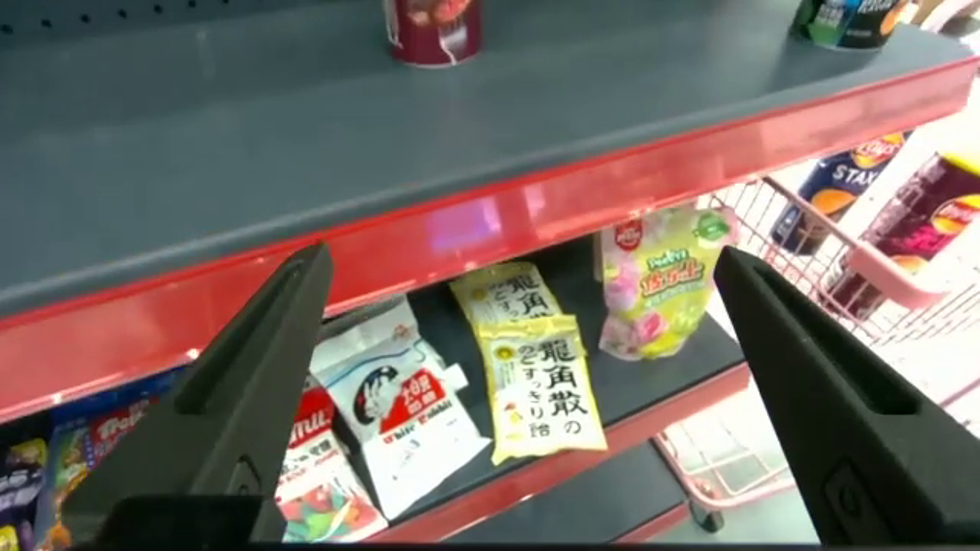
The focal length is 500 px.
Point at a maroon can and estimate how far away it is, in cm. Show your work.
Location: (434, 25)
Opposite edges: (388, 33), (480, 33)
Apparent size = 480 − 388 = 92 px
True size ≈ 6.3 cm
Distance = focal length × true size ÷ apparent size = 500 × 6.3 ÷ 92 = 34.2 cm
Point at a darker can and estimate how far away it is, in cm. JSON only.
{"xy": [842, 23], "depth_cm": 35.6}
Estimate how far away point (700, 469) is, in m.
0.963
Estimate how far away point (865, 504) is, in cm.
7.8
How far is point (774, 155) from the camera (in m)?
0.321
